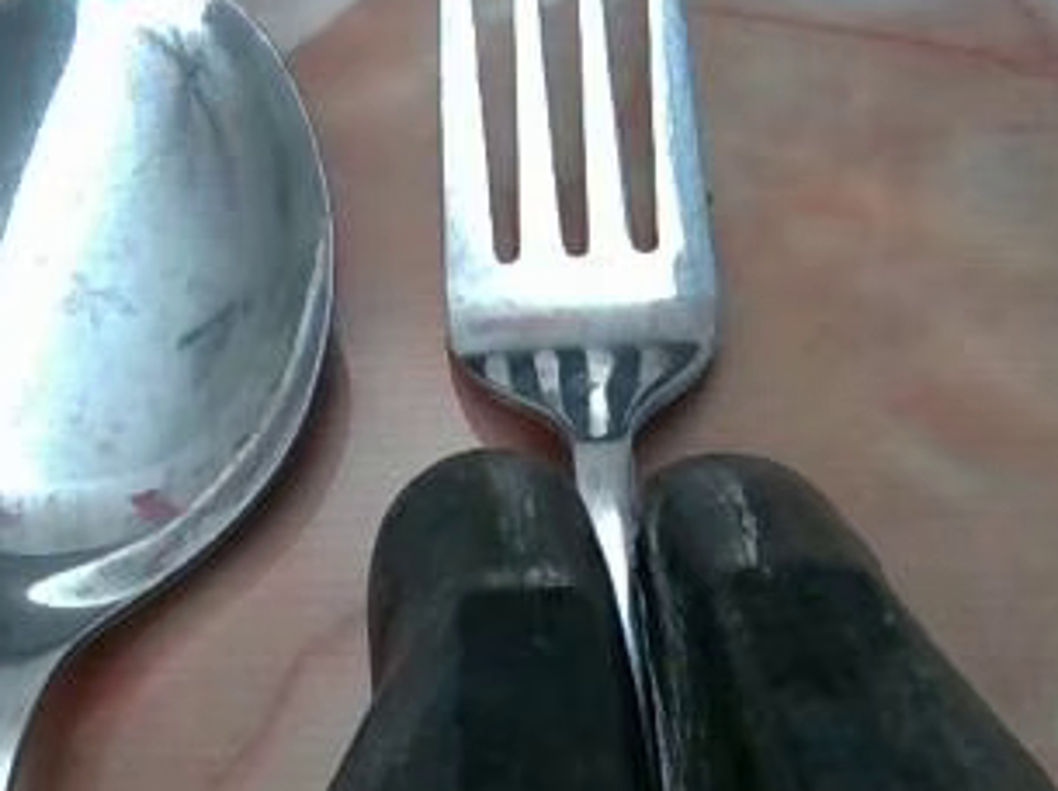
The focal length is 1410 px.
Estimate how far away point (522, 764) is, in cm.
7.0
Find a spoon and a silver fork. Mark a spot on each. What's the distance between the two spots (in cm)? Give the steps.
Spoon: at (81, 320), depth ≈ 11.2 cm
Silver fork: at (598, 334), depth ≈ 12.9 cm
Gap in the image plane ≈ 4.3 cm
Depth gap = 12.9 - 11.2 = 1.7 cm
Distance = √(gap in the image plane² + depth gap²) = √(4.3² + 1.7²) = 4.6 cm
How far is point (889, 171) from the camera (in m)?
0.137
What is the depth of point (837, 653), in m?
0.076
